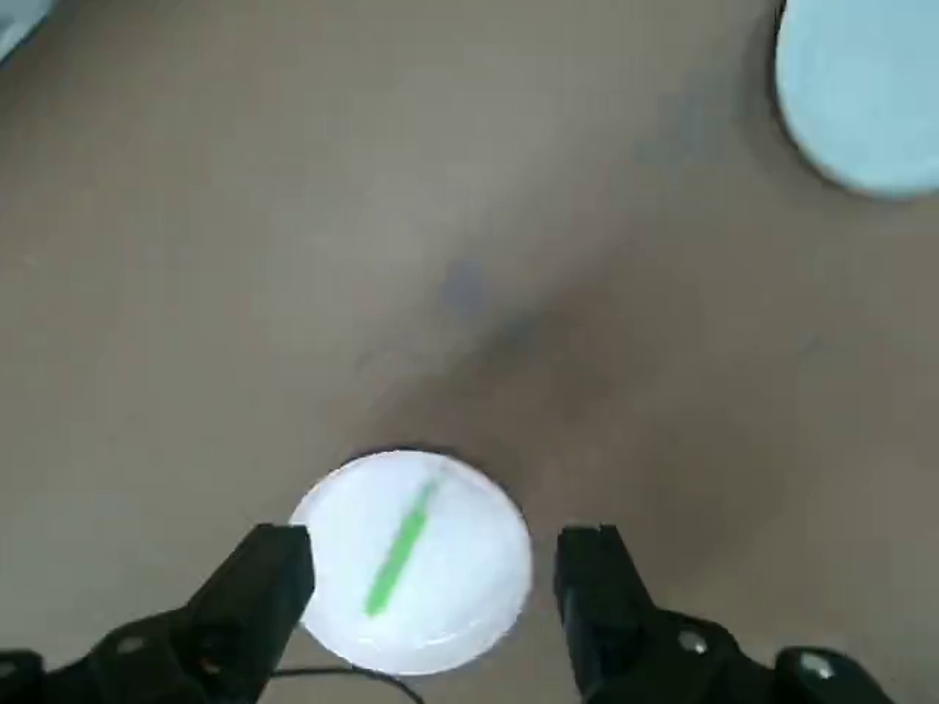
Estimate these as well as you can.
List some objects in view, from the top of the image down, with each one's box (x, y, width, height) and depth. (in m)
1. white round plate: [291, 450, 242, 225]; 0.440 m
2. green marker: [365, 478, 75, 138]; 0.432 m

